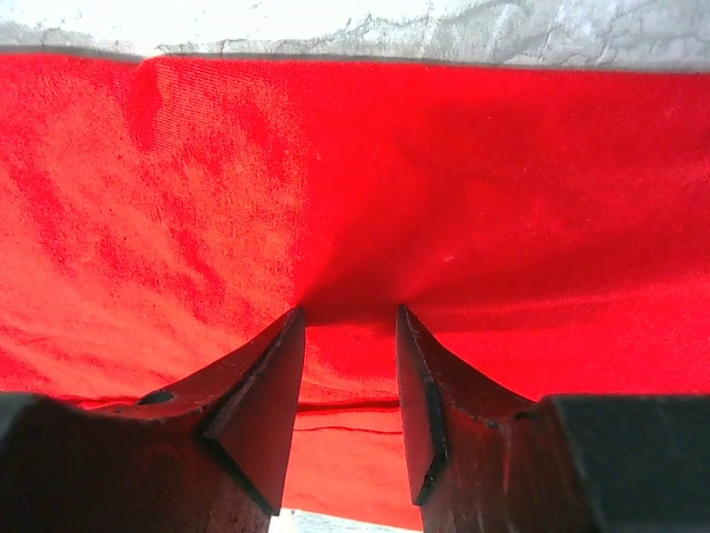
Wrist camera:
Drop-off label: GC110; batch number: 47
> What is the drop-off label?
GC110
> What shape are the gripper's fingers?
They are wedge-shaped, narrowing toward the tips.
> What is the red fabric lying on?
A pale, marbled surface
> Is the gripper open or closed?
Open
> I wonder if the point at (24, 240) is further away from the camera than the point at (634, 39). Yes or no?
yes
